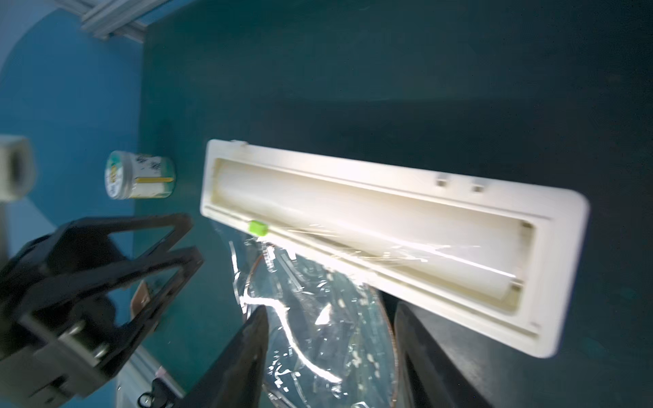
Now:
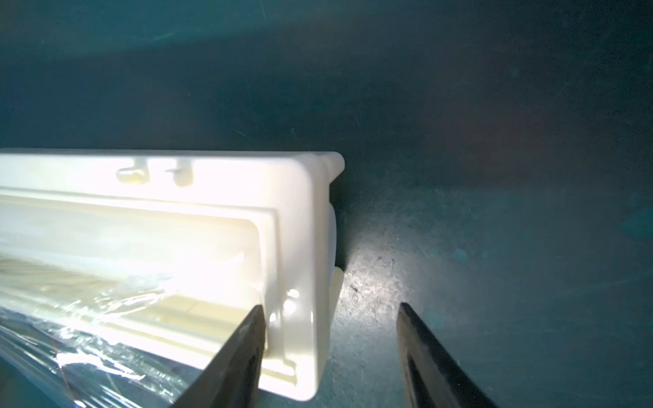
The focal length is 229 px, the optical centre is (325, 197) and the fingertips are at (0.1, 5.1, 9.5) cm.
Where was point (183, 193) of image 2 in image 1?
[477, 198]
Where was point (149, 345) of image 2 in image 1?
[395, 289]
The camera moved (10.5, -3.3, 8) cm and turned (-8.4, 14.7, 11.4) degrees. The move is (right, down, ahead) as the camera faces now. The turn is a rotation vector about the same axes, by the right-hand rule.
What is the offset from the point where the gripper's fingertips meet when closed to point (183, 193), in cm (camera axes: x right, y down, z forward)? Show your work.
Match in image 1: (477, 198)
Lens distortion: small
Without the rotation = (477, 198) rotated by (8.4, -14.7, -11.4) degrees = (400, 144)
Disparity in x = 400 − 183 = 217 px
Pixels from centre = 400 − 325 = 75 px
Depth = (focal length × move right − pixels from centre × move ahead) / disparity = (229 × 10.5 − 75 × 8) / 217 = (2404.5 − 600) / 217 = 1804.5 / 217 = 8.3 cm
Right of the camera = (x − centre x) × depth / focal length = (183 − 325) × 8.3 / 229 = -5.1 cm
Down from the camera = (y − centre y) × depth / focal length = (193 − 197) × 8.3 / 229 = -0.1 cm
From the fingertips = (right, down, depth) − fingertips = (-5.1, -0.1, 8.3) − (0.1, 5.1, 9.5) = (-5.2, -5.2, -1.2) cm
Between the fingers? no
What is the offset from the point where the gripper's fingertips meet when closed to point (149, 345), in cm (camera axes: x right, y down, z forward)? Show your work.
Match in image 1: (395, 289)
Lens distortion: small
Without the rotation = (395, 289) rotated by (8.4, -14.7, -11.4) degrees = (345, 240)
Disparity in x = 345 − 149 = 196 px
Pixels from centre = 345 − 325 = 20 px
Depth = (focal length × move right − pixels from centre × move ahead) / disparity = (229 × 10.5 − 20 × 8) / 196 = (2404.5 − 160) / 196 = 2244.5 / 196 = 11.5 cm
Right of the camera ≈ -8.9 cm
Down from the camera ≈ 7.0 cm
From the fingertips = (right, down, depth) − fingertips = (-8.9, 7.0, 11.5) − (0.1, 5.1, 9.5) = (-9.0, 1.9, 2.0) cm
Between the fingers? no
